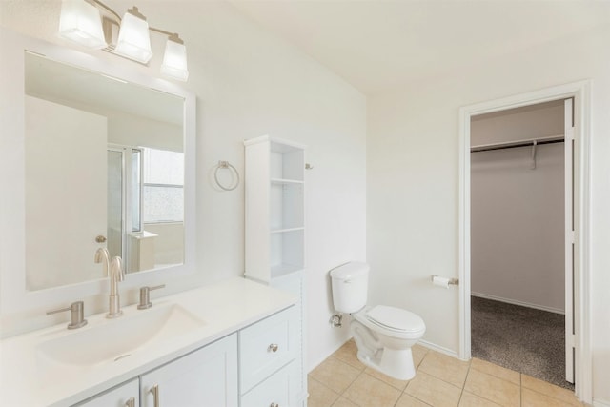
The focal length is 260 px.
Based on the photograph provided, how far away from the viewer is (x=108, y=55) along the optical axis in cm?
106

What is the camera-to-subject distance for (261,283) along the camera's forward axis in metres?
1.47

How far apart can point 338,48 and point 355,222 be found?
1531mm

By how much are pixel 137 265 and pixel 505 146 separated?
3.82m

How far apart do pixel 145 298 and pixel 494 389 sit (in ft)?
7.64

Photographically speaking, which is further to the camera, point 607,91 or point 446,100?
point 446,100

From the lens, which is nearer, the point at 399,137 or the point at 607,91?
the point at 607,91

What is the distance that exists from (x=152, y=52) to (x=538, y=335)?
3.77m

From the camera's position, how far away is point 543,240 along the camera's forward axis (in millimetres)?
2984

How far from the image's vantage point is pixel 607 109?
1.65 meters

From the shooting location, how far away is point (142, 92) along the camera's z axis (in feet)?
3.82

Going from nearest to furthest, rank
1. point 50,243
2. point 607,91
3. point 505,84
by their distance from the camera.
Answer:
point 50,243, point 607,91, point 505,84

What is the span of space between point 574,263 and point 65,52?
120 inches

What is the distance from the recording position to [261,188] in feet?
4.84

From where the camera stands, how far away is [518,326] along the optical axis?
2664 mm

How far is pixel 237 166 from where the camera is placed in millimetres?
1530

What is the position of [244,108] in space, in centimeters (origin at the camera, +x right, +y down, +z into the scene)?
(-37, -58, 158)

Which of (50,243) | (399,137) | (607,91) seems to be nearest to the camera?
(50,243)

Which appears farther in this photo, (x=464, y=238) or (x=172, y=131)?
(x=464, y=238)

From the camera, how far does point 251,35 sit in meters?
1.62

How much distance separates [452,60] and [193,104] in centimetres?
201

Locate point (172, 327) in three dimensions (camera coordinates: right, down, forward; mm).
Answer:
(-560, 526, 1092)

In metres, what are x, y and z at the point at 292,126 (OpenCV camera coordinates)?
(-0.10, -0.57, 1.90)
